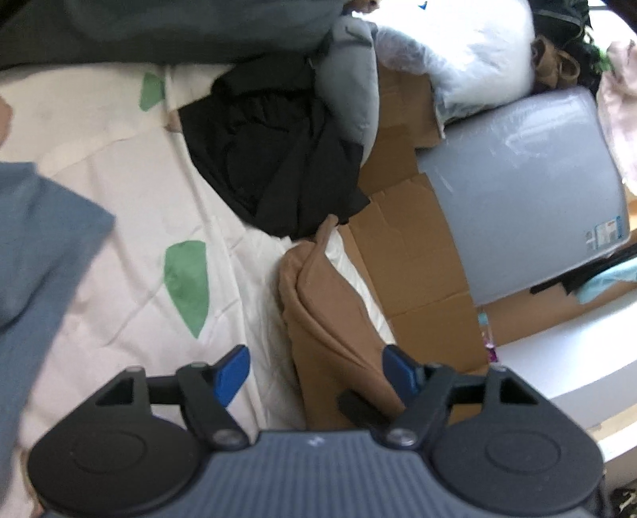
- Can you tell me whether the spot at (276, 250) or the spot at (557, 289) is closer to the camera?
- the spot at (276, 250)
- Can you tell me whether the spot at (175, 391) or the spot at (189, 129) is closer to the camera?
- the spot at (175, 391)
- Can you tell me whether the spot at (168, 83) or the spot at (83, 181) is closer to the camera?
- the spot at (83, 181)
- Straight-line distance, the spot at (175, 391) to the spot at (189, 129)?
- 25.7 centimeters
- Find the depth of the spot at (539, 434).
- 4.7 centimeters
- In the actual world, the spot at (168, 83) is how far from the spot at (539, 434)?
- 36.5 centimeters
